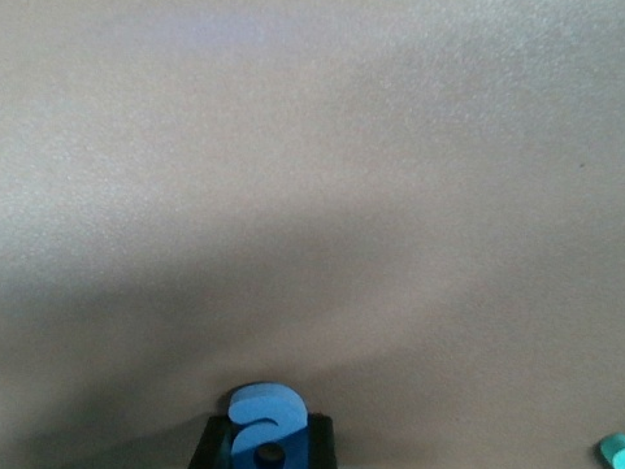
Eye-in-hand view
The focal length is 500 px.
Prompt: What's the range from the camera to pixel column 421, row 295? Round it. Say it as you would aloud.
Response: Fifteen centimetres.

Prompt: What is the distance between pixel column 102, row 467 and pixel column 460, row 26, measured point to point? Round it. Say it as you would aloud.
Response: Seventeen centimetres.

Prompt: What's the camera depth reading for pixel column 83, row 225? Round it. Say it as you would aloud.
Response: Fifteen centimetres.

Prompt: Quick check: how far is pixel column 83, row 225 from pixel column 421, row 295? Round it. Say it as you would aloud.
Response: Ten centimetres.

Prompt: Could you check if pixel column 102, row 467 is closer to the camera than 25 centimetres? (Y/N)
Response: Y.

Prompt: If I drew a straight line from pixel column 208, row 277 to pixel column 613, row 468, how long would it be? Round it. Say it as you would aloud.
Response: Thirteen centimetres.

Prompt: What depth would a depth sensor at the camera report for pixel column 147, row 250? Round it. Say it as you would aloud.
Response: Fifteen centimetres.

